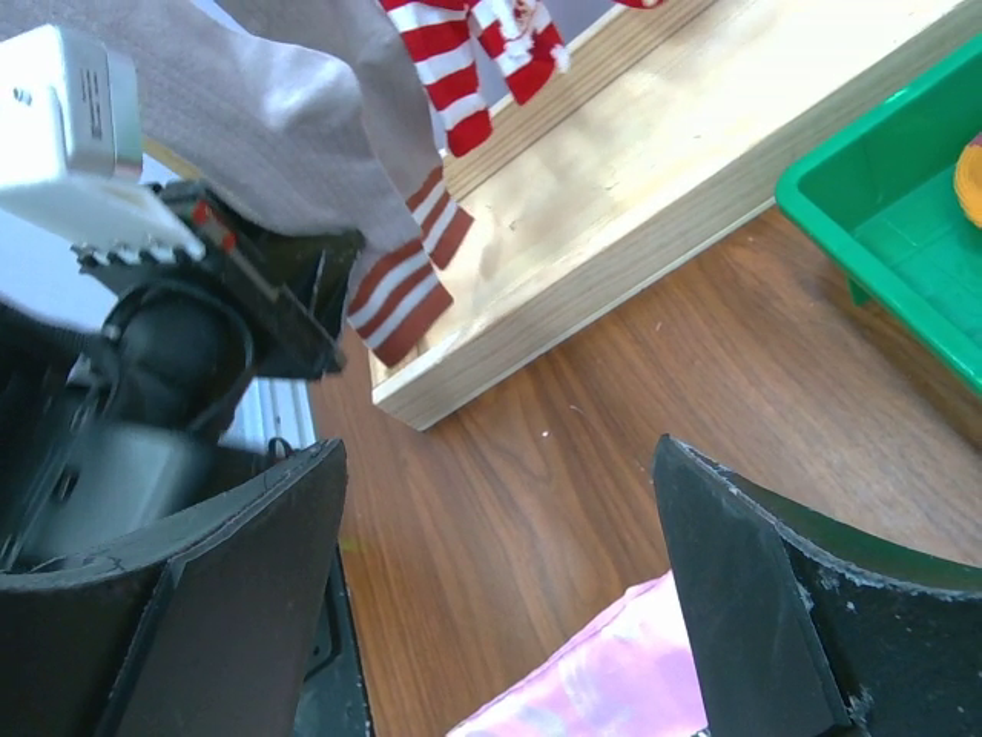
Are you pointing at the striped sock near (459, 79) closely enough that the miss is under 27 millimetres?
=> no
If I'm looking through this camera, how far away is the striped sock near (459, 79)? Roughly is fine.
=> Depth: 385 millimetres.
